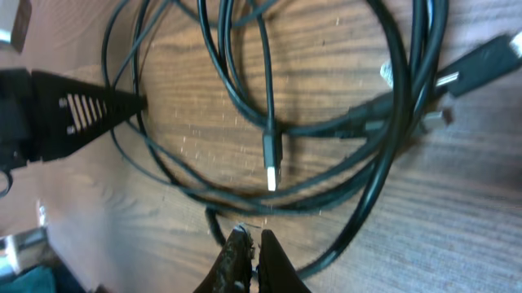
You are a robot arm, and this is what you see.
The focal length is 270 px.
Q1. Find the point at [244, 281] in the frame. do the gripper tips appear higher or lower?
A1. The gripper tips are higher in the frame.

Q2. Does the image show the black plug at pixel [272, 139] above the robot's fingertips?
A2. Yes.

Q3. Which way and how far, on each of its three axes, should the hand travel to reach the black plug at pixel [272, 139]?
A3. Estimate: 0.7 centimetres right, 1.5 centimetres up and 5.8 centimetres forward.

